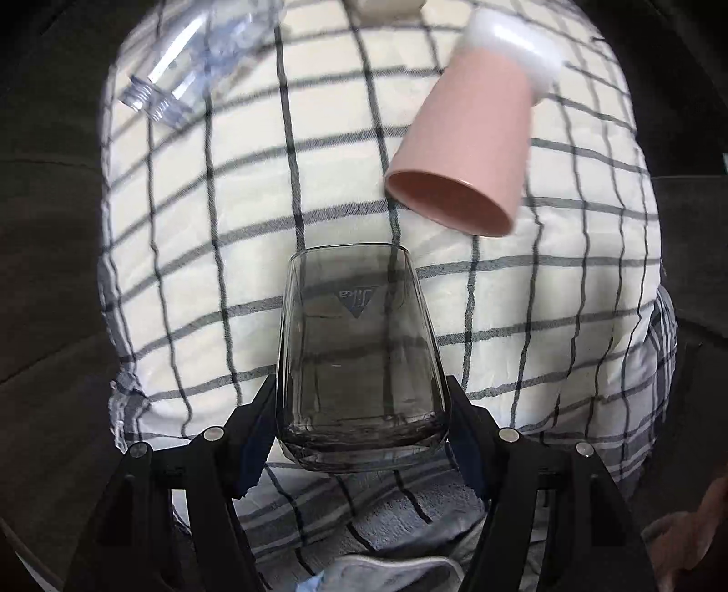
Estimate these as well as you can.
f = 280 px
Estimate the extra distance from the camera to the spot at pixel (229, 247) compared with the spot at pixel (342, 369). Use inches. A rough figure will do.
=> About 3 inches.
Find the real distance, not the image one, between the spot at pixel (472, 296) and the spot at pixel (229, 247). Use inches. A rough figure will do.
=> About 7 inches.
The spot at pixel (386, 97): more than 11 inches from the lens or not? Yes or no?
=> No.
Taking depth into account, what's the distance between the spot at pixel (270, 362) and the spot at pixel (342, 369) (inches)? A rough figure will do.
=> About 5 inches.
